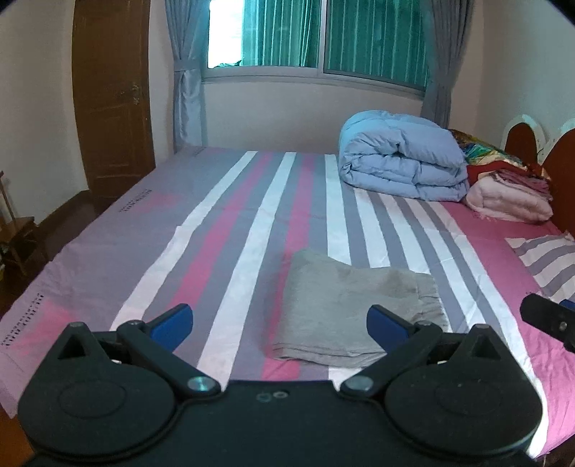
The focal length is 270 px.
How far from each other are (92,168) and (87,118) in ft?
1.55

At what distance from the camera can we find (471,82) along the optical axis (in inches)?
51.94

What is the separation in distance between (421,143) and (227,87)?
133.7 centimetres

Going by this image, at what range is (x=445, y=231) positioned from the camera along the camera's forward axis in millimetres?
723

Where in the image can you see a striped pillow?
[550,262]

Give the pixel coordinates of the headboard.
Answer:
(561, 169)

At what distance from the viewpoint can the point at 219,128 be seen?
1699 millimetres

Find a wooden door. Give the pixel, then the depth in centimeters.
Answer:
(111, 93), 153.9 centimeters

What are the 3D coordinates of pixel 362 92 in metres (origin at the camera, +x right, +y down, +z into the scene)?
(0.541, -1.015, 1.505)

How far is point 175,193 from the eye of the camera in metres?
0.85

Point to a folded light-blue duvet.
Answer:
(403, 158)

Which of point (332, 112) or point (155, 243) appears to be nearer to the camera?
point (155, 243)

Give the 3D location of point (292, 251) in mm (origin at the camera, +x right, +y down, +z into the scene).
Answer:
(26, 13, 607)

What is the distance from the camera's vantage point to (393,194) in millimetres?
924

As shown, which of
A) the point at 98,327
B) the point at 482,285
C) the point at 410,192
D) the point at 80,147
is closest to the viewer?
the point at 98,327

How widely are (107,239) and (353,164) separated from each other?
83.9cm

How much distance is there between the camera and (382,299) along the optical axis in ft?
1.55

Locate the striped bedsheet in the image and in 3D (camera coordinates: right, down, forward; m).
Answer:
[223,230], at (-0.145, -0.039, 0.668)

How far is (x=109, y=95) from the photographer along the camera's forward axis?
154.7cm

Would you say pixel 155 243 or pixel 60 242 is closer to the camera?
pixel 155 243

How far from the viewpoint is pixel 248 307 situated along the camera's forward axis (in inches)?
17.74

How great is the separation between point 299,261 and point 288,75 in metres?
1.53
